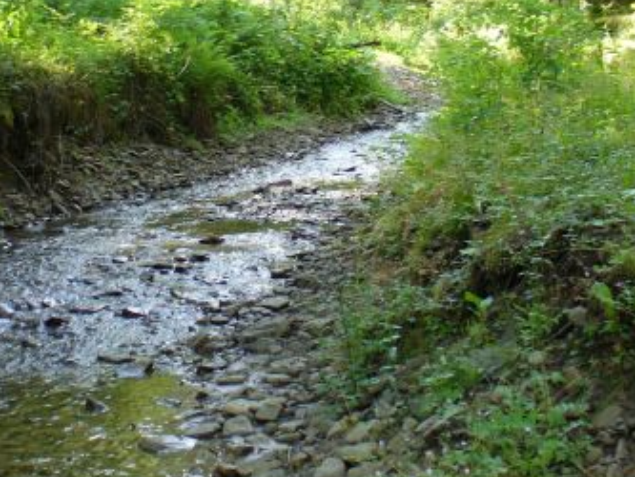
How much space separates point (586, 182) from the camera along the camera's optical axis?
539 cm

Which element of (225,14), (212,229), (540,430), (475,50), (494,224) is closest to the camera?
(540,430)

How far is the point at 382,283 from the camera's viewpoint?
6.36 meters

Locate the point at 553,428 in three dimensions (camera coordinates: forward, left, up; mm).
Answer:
(3702, -950, -762)

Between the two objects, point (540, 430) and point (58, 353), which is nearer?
point (540, 430)

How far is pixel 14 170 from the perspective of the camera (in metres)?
10.3

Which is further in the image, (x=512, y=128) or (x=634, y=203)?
(x=512, y=128)

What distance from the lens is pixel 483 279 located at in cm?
536

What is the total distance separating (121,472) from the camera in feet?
14.7

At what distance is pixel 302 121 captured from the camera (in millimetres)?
18029

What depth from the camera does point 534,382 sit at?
4.03 metres

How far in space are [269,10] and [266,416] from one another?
18.3 metres

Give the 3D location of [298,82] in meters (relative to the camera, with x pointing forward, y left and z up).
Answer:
(19.62, 0.44, 3.58)

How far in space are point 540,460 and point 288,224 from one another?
21.4 ft

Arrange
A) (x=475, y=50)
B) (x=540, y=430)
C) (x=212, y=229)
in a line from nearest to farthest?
1. (x=540, y=430)
2. (x=212, y=229)
3. (x=475, y=50)

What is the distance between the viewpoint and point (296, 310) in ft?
22.5

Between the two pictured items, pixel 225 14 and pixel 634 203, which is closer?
pixel 634 203

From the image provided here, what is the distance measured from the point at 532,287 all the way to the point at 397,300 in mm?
957

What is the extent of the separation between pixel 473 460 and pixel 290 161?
441 inches

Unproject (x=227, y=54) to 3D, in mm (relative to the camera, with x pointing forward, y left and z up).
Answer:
(17896, 1894, 3898)

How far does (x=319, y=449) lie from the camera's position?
4.59 meters

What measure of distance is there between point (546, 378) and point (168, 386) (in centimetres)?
255

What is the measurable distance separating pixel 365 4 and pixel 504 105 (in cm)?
2980
